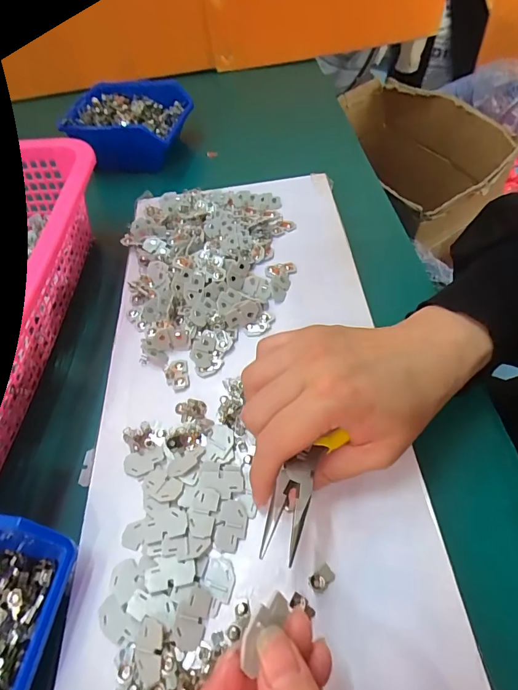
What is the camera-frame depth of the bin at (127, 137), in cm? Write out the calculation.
Opposite edges: (58, 126), (183, 125)
Real size across the view ≈ 15.9 cm
Size in the image = √((183 - 58)² + (126 - 125)²) = 125 px
Focal length ≈ 400 px
Depth = focal length · real size / size in the image = 400 · 15.9 / 125 = 50.9 cm
